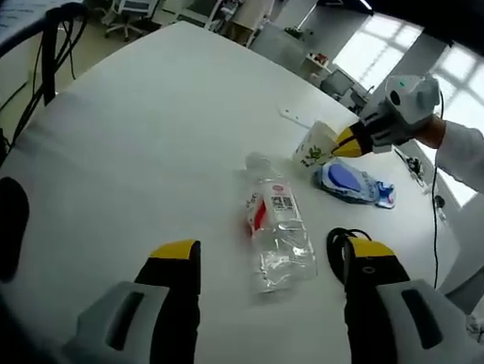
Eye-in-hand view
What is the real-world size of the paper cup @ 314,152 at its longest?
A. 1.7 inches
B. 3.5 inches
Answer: B. 3.5 inches
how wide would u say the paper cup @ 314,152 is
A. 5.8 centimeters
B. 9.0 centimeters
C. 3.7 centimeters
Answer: A. 5.8 centimeters
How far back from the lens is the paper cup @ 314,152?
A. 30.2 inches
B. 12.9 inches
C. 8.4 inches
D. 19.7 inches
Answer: B. 12.9 inches
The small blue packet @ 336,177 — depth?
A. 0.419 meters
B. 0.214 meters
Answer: A. 0.419 meters
